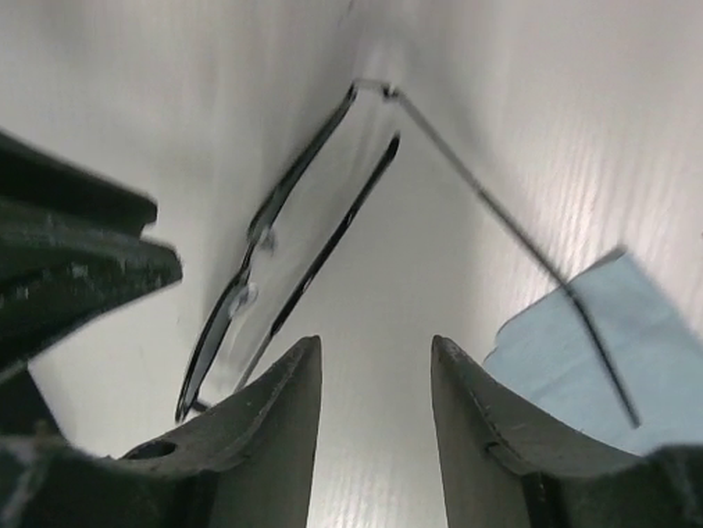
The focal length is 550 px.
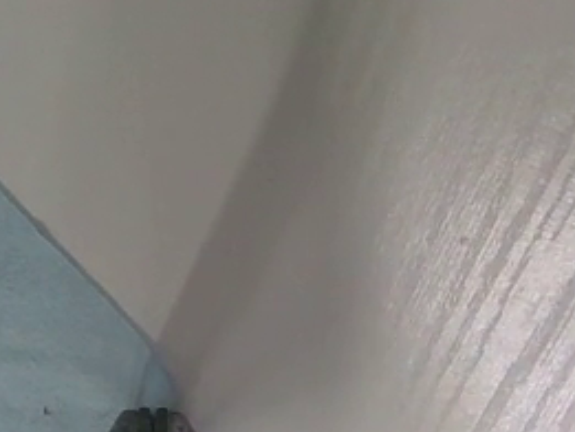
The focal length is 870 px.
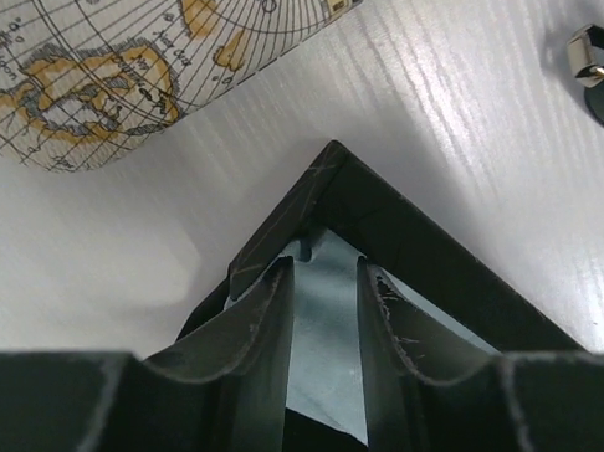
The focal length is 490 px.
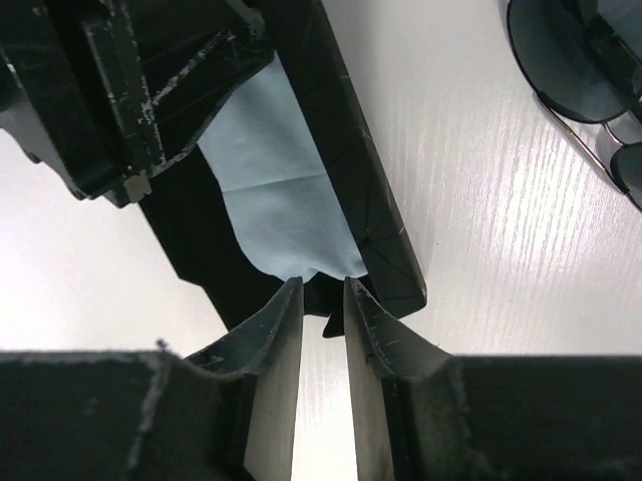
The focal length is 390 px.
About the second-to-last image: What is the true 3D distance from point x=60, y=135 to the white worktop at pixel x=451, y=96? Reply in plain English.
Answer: About 11.2 centimeters apart.
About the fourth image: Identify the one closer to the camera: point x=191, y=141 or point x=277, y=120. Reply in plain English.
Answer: Should be point x=191, y=141.
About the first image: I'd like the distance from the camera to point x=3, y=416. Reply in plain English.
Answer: Approximately 24.8 centimeters.
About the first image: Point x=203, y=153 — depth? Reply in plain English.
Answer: Maybe 21.6 centimeters.
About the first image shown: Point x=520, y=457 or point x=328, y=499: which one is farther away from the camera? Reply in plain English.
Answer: Probably point x=328, y=499.
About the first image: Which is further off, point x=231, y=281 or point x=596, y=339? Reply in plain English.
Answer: The farther one is point x=231, y=281.
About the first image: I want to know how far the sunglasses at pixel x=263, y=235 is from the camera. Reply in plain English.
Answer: The sunglasses at pixel x=263, y=235 sits about 21.9 centimeters away.
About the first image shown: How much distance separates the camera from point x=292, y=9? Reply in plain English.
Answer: About 19.5 centimeters.
